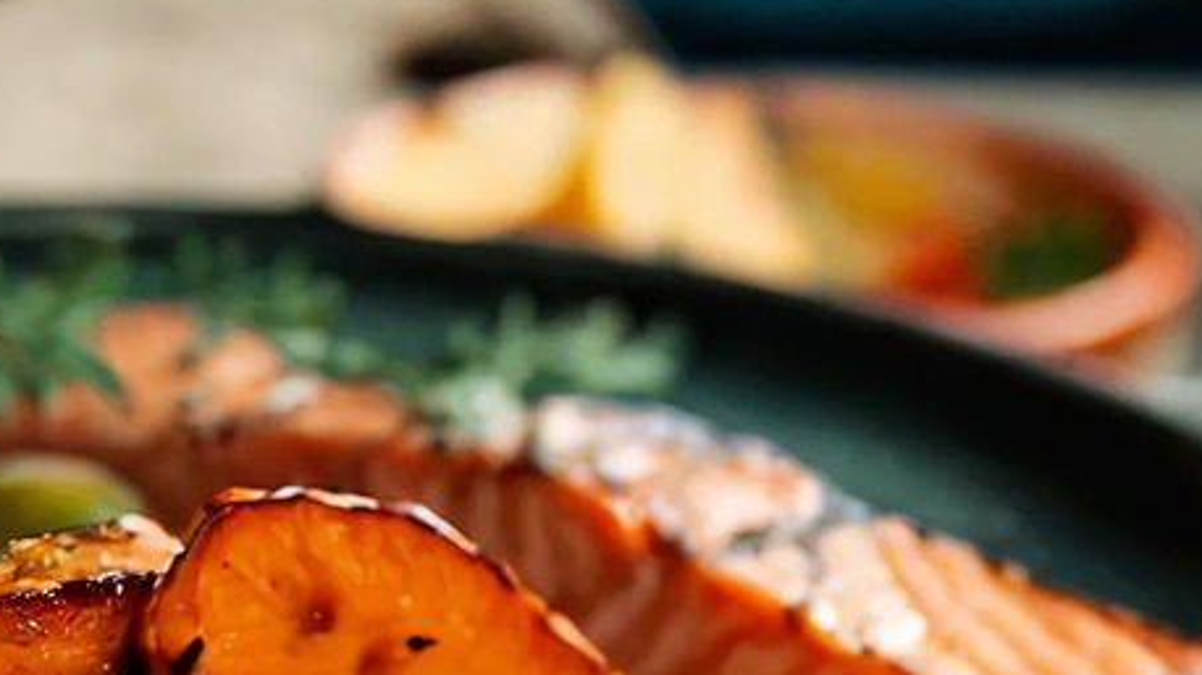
Measured in 3D, the distance from the orange ceramic bowl located at (988, 224) to the salmon steak with grill marks located at (688, 581) is 24 centimeters.
The straight-line distance between pixel (292, 74) and the blurred terracotta bowl located at (796, 200) is 10 centimeters.
From the viewpoint, the orange ceramic bowl located at (988, 224) is farther than the salmon steak with grill marks located at (688, 581) by approximately 23 centimeters.
The distance from the camera to the blurred terracotta bowl located at (796, 200) is 72 centimeters.
Relative to the camera, pixel (66, 668) sits at a depth of 41 centimeters.
